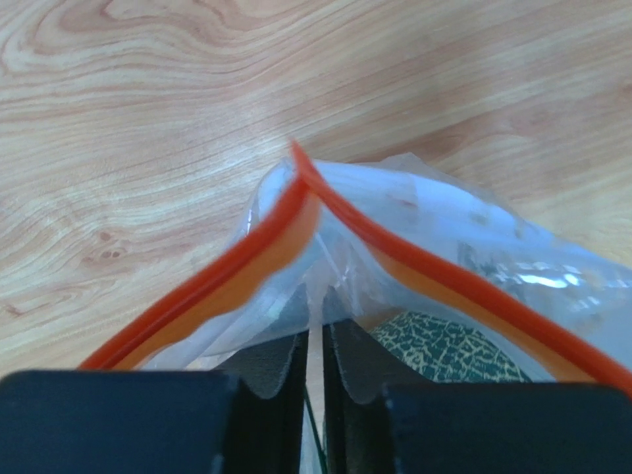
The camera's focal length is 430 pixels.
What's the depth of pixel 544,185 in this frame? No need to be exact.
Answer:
220mm
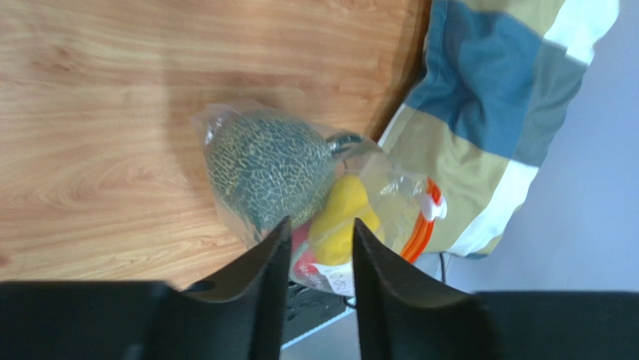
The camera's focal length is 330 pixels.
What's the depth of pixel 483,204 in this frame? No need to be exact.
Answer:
455mm
